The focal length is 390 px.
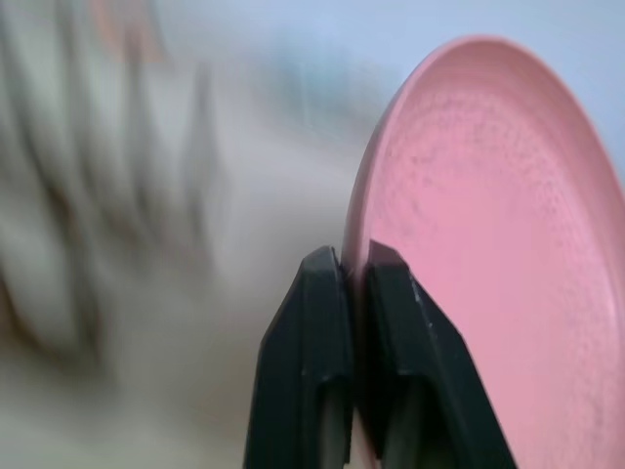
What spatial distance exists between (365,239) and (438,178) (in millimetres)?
73

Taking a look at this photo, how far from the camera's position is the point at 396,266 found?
7.6cm

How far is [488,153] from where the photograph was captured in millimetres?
162

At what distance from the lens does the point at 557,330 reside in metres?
0.17

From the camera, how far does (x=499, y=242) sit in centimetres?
15.8

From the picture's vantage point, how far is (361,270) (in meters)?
0.08

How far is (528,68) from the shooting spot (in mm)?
162

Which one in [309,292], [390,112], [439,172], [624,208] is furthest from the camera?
[624,208]

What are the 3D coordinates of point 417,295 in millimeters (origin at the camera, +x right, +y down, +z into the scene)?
(20, 11, 70)

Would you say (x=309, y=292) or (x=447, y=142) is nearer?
(x=309, y=292)

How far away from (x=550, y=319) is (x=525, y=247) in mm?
34

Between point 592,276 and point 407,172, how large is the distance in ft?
0.44

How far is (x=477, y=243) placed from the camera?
0.15 metres

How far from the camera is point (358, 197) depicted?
0.09m

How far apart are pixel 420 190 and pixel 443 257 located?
0.03m

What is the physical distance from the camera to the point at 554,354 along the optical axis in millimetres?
166

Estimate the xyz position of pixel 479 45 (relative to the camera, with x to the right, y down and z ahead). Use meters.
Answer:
(0.063, -0.070, 0.141)

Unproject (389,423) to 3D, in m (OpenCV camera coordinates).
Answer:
(0.014, 0.032, 0.064)

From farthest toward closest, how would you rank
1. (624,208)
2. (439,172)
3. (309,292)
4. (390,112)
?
(624,208) > (439,172) > (390,112) > (309,292)

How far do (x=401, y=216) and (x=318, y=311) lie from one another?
0.07m

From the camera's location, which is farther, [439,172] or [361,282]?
[439,172]

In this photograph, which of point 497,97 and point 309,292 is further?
point 497,97

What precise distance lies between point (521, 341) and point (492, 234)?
0.147 ft
